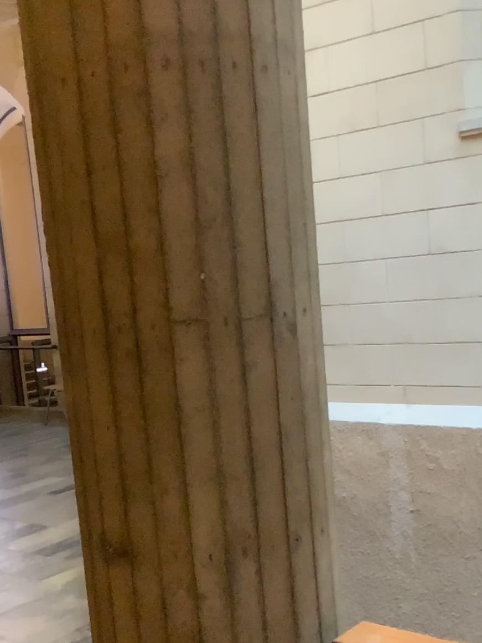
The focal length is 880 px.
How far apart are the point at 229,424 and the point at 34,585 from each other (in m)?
3.48

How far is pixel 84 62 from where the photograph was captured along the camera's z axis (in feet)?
5.09

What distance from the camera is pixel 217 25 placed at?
154 centimetres

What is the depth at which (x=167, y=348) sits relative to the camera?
1552mm

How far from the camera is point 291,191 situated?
1.61 m

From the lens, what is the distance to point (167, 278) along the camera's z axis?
5.06 ft

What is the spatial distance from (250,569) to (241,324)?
453 millimetres

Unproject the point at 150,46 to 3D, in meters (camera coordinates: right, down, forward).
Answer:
(-0.15, -0.46, 1.52)

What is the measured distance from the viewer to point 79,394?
1.66 metres

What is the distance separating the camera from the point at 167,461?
1.57 metres

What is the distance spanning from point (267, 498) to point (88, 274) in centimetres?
52

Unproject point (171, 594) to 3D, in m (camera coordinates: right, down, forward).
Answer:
(-0.13, 0.50, 1.58)

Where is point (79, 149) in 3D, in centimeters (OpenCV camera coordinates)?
(-28, -30, 157)

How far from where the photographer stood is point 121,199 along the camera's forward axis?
5.09 ft

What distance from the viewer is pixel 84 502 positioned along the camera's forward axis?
5.61 ft
